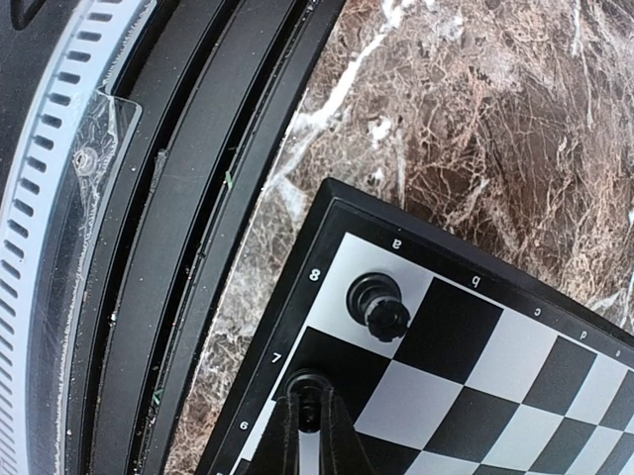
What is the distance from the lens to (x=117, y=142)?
4.68 inches

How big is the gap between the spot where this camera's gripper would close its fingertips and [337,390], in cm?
1.8

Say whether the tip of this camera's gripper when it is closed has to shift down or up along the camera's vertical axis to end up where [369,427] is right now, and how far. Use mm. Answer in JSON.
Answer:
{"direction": "down", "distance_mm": 17}

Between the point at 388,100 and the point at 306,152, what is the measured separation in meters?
0.038

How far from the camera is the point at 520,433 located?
108 mm

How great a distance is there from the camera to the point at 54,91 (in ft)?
0.393

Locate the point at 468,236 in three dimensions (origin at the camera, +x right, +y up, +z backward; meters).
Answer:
(0.062, 0.001, -0.121)

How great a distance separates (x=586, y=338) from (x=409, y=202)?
9.8cm

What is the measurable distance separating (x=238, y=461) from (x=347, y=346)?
0.217ft

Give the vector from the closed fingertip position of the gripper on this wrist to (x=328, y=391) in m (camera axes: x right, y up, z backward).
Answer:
(0.006, 0.006, -0.002)

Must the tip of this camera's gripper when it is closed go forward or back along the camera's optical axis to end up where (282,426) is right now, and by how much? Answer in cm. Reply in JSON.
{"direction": "back", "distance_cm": 1.9}

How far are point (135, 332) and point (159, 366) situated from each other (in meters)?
0.018

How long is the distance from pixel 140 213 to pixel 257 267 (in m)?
0.053

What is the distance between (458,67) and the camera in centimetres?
11.7

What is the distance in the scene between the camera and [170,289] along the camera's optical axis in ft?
0.410

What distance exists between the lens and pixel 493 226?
0.395 feet

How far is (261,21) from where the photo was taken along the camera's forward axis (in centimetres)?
11.8

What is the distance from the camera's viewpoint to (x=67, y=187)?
0.121m

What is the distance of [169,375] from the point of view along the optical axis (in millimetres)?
128

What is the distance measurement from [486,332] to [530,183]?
0.212 ft

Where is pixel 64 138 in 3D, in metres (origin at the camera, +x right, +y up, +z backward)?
(-0.108, 0.045, -0.120)

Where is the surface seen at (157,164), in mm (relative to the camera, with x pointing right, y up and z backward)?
(-60, 29, -124)
